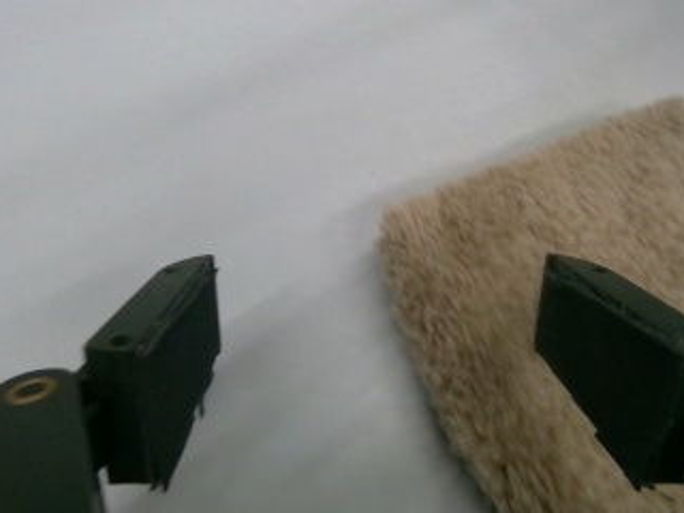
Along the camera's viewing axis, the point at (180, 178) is 14.1 centimetres out.
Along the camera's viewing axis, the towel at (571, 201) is 13.8 centimetres out.
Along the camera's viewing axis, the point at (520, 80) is 18.0 centimetres out.
